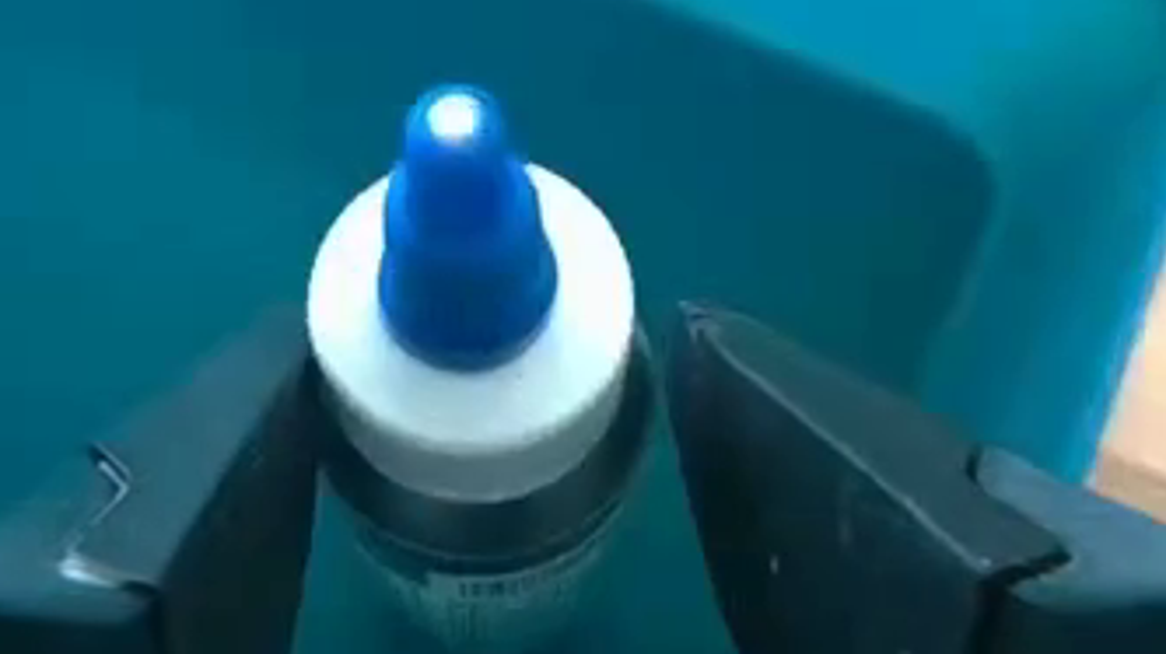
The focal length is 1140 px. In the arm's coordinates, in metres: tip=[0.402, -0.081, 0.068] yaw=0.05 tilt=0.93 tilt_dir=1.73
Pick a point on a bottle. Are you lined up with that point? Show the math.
Bottle: at (474, 344)
Spot straight below the gripper: (525, 368)
Offset right in the image ≈ -0.002 m
Offset up in the image ≈ -0.006 m (as if seen from straight overhead; perspective puts the point's pixel above the landing spot)
Image right, in the arm's axes = (cos(yaw), sin(yaw)) = (cos(0.05), sin(0.05)) = (0.999, 0.050)
Image up, in the arm's axes = (-sin(yaw), cos(yaw)) = (-0.050, 0.999)
Move = offset right · image right + offset up · image up = -0.002 · (0.999, 0.050) + (-0.006) · (-0.050, 0.999) = (-0.002, -0.006) m
Goal = tip + move = (0.402, -0.081) + (-0.002, -0.006) = (0.400, -0.087) m
Length of the move = √((-0.002)² + (-0.006)²) = 0.006 m
Lined up (within 0.02 m)? 0.006 < 0.02, so yes
